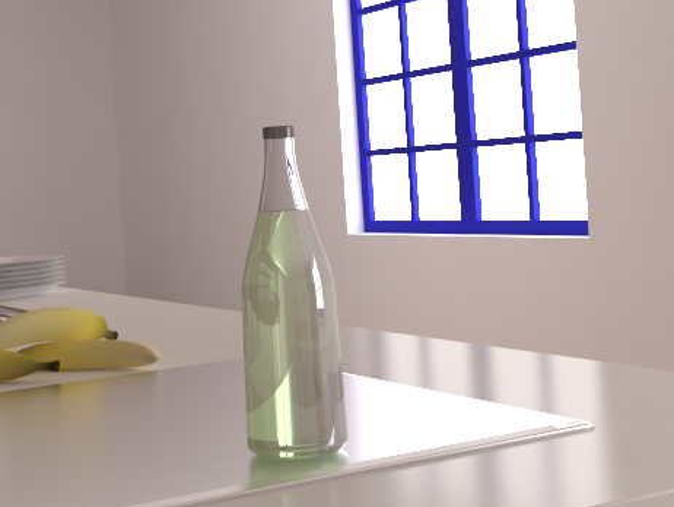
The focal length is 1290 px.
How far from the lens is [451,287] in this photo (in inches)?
215

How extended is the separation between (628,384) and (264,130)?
1.42ft

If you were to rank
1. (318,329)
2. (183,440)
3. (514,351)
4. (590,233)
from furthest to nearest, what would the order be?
(590,233) → (514,351) → (183,440) → (318,329)

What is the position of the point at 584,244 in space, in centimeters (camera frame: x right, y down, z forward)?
(90, -3, 472)

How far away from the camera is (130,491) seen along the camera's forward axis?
33.1 inches

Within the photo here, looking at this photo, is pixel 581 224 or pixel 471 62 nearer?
pixel 581 224

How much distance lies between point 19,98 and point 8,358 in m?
7.30

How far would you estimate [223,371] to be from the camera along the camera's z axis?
4.38 feet

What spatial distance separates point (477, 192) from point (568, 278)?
76 cm

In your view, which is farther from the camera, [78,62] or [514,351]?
[78,62]

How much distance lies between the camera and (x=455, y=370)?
4.21ft

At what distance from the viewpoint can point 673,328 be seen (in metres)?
4.37

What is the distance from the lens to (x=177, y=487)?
0.84 metres

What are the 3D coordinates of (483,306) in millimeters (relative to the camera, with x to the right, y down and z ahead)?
(594, 211, 5287)

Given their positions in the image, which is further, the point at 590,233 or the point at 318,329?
the point at 590,233

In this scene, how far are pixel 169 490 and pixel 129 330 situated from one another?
0.99 metres

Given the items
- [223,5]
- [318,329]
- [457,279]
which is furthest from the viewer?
[223,5]

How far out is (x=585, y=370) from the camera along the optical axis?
1.23m

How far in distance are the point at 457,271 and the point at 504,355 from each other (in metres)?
4.08

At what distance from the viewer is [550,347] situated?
494 centimetres

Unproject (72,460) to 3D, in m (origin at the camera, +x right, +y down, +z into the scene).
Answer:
(-0.19, 0.15, 0.95)

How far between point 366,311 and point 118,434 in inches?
199

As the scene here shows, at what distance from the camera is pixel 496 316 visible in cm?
522
